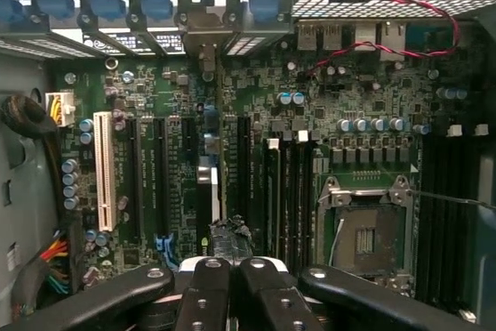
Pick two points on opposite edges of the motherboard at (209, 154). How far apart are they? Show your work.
True size ≈ 27.4 cm
Endpoints: (62, 151), (421, 159)
Size in the image = sqrt((421 - 62)^2 + (159 - 151)^2) = 359 px
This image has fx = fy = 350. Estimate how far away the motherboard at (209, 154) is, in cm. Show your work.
Distance = focal length * true size / size in the image = 350 * 27.4 / 359 = 26.7 cm
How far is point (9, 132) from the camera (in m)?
0.205
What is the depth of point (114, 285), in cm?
9.4
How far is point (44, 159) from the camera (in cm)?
25.1
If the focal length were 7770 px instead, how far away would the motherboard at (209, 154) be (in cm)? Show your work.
Distance = focal length * true size / size in the image = 7770 * 27.4 / 359 = 593.0 cm
